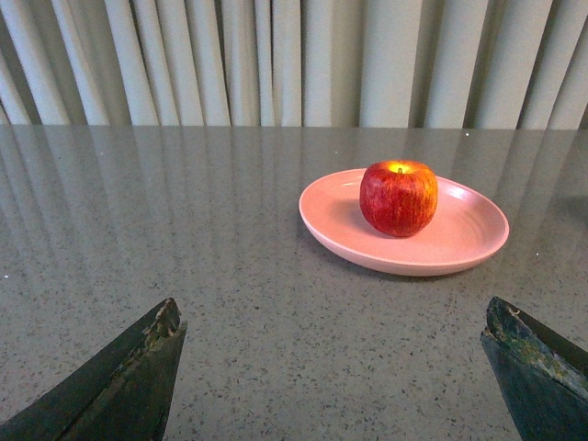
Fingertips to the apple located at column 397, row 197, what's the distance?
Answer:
23 cm
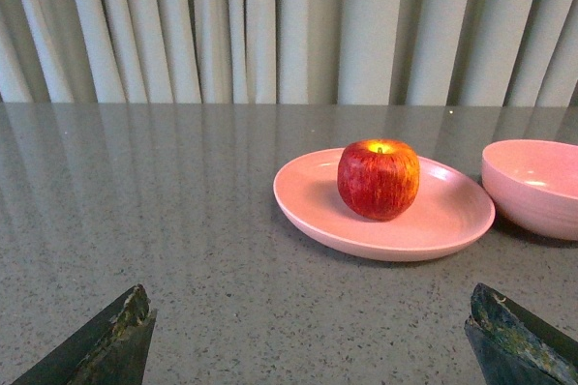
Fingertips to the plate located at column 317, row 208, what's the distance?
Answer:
27 cm
